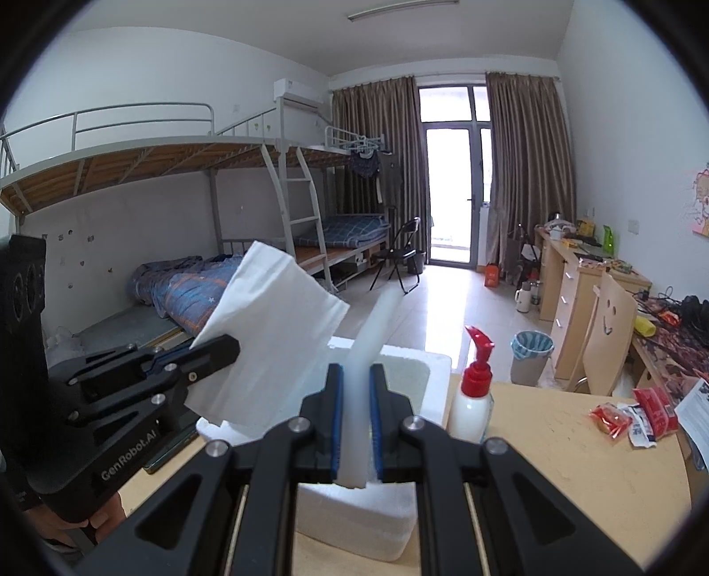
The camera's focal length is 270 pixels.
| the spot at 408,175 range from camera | 3.25 m |
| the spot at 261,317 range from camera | 0.16 m |
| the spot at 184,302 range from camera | 1.19 m |
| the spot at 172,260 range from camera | 1.92 m |
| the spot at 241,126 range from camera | 2.18 m |
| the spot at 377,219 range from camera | 3.42 m |
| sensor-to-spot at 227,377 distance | 0.15 m |
